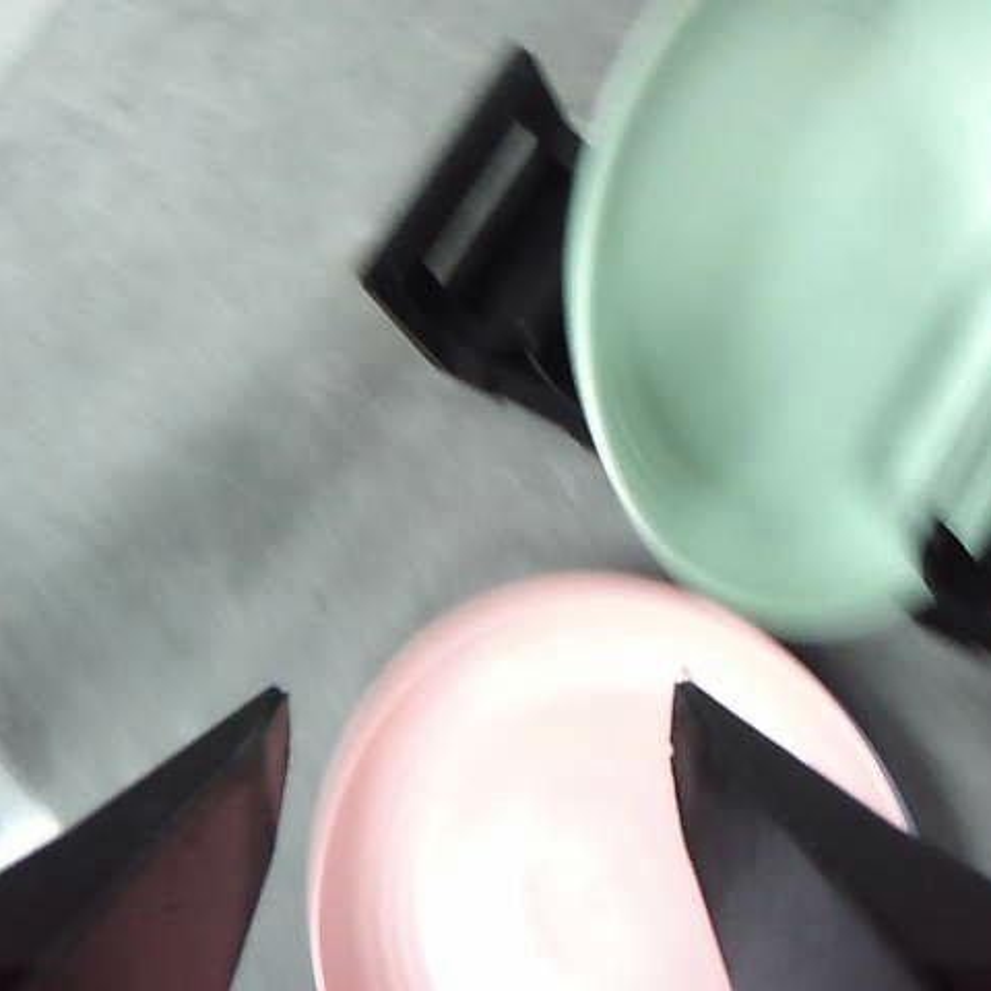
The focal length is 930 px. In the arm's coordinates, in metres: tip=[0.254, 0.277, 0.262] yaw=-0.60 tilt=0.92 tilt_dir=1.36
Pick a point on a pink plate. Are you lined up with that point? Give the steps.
Pink plate: at (496, 845)
Going straight down, the gripper lands at: (779, 862)
Error right in the picture ≈ -0.099 m
Error up in the picture ≈ 0.007 m
Picture right, in the arm's axes = (cos(yaw), sin(yaw)) = (cos(-0.60), sin(-0.60)) = (0.825, -0.565)
Picture up, in the arm's axes = (-sin(yaw), cos(yaw)) = (0.565, 0.825)
Move = error right × picture right + error up × picture up = -0.099 × (0.825, -0.565) + 0.007 × (0.565, 0.825) = (-0.078, 0.062) m
Goal = tip + move = (0.254, 0.277) + (-0.078, 0.062) = (0.176, 0.339) m
Distance to move = √((-0.078)² + 0.062²) = 0.100 m
Lined up (within 0.02 m)? 0.100 ≥ 0.02, so no
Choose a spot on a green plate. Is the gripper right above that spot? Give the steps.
Green plate: at (837, 211)
Going straight down, the gripper lands at: (779, 862)
Error right in the picture ≈ 0.055 m
Error up in the picture ≈ 0.180 m
Picture right, in the arm's axes = (cos(yaw), sin(yaw)) = (cos(-0.60), sin(-0.60)) = (0.825, -0.565)
Picture up, in the arm's axes = (-sin(yaw), cos(yaw)) = (0.565, 0.825)
Move = error right × picture right + error up × picture up = 0.055 × (0.825, -0.565) + 0.180 × (0.565, 0.825) = (0.147, 0.117) m
Goal = tip + move = (0.254, 0.277) + (0.147, 0.117) = (0.401, 0.394) m
Distance to move = √(0.147² + 0.117²) = 0.188 m
Lined up (within 0.02 m)? 0.188 ≥ 0.02, so no
